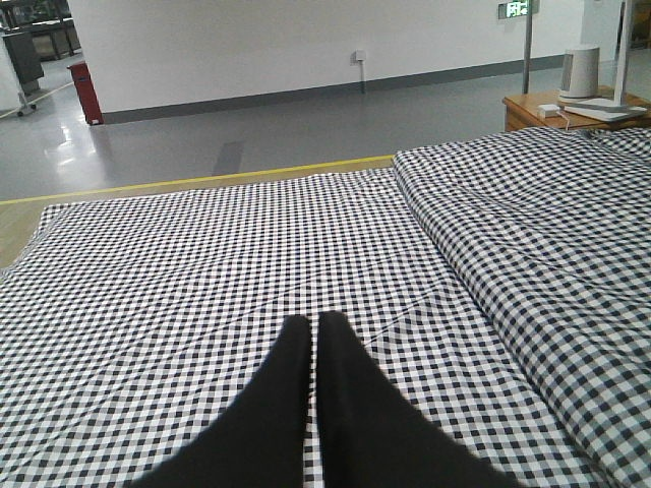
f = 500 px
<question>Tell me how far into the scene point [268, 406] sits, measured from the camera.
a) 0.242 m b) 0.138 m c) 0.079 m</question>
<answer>c</answer>
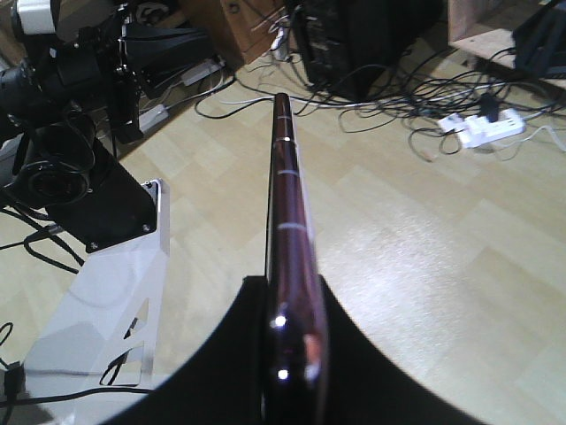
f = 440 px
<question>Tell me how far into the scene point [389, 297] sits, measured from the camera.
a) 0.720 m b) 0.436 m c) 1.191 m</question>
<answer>c</answer>
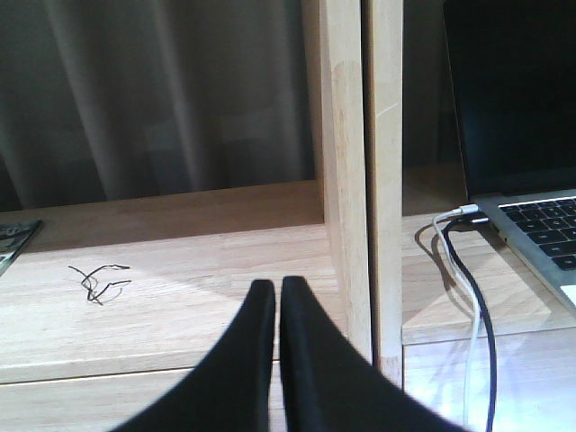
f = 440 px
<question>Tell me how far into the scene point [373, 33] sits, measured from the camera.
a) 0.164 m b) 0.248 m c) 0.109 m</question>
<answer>b</answer>
